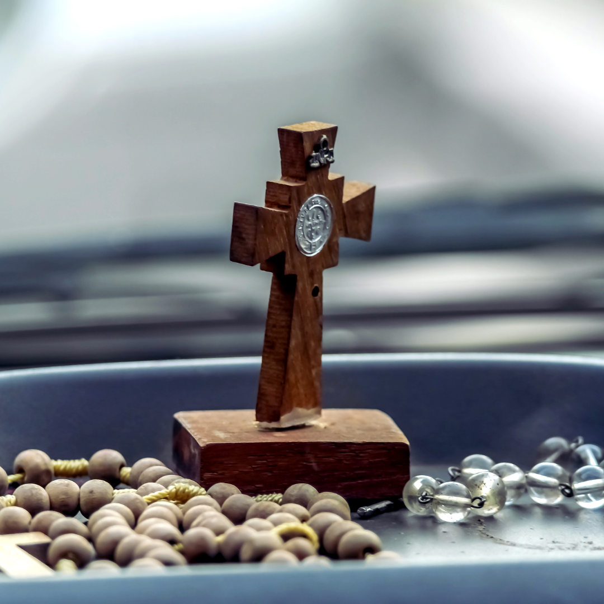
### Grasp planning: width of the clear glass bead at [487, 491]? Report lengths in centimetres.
about 1.0 centimeters

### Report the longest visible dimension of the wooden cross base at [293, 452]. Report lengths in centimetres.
about 5.7 centimeters

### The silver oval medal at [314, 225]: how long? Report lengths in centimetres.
about 1.5 centimeters

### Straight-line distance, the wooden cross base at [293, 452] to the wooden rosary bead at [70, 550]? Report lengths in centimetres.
about 6.6 centimeters

